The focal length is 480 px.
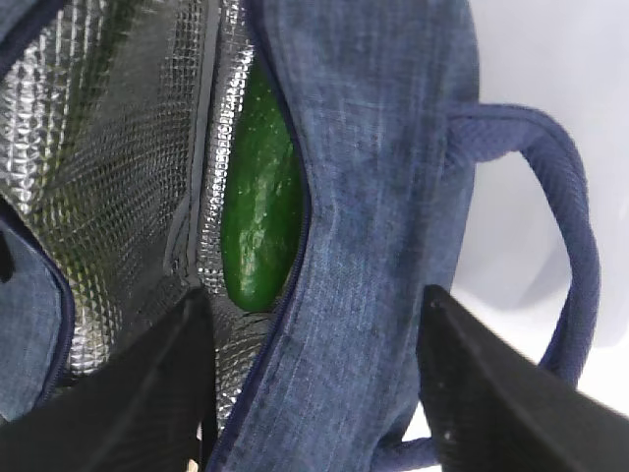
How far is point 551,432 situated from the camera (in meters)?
0.06

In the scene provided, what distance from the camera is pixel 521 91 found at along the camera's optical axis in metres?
0.22

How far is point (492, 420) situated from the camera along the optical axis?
73 millimetres

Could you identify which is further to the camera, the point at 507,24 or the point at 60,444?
the point at 507,24

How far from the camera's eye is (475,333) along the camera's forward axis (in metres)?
0.09

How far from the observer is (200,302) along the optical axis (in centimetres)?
10.8

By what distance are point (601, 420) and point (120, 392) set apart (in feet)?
0.23

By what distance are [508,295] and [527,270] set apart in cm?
1.6

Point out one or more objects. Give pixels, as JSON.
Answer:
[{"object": "green cucumber", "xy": [261, 212]}]

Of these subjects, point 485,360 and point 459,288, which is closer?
point 485,360

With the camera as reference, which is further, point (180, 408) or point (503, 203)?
point (503, 203)

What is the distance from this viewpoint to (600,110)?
205 mm

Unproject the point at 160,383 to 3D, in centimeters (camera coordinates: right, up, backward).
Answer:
(-2.6, -2.8, -8.2)

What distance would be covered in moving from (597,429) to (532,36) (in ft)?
0.64

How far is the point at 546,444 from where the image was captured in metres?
0.06

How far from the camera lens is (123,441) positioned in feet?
0.21

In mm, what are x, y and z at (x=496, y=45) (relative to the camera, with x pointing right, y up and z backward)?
(82, 79, -222)

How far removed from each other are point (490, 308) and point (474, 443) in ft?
0.57
